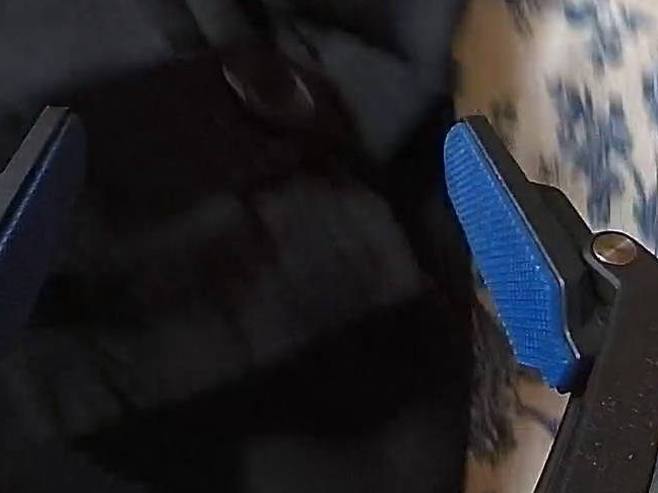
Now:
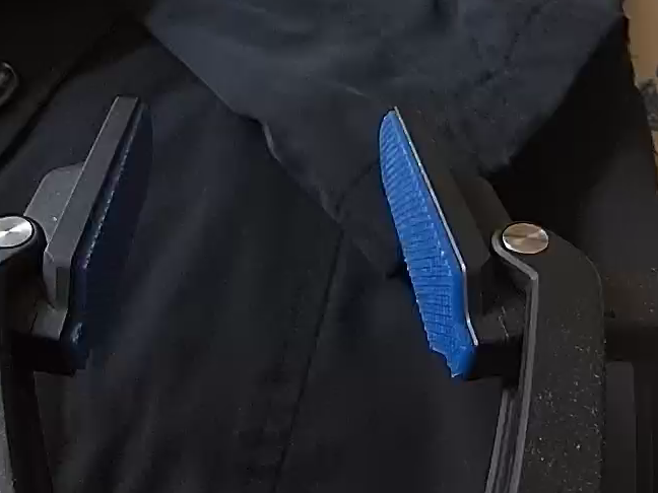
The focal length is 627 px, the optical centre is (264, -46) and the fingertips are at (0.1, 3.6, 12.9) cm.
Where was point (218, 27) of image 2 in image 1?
[62, 44]
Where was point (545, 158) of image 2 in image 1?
[379, 202]
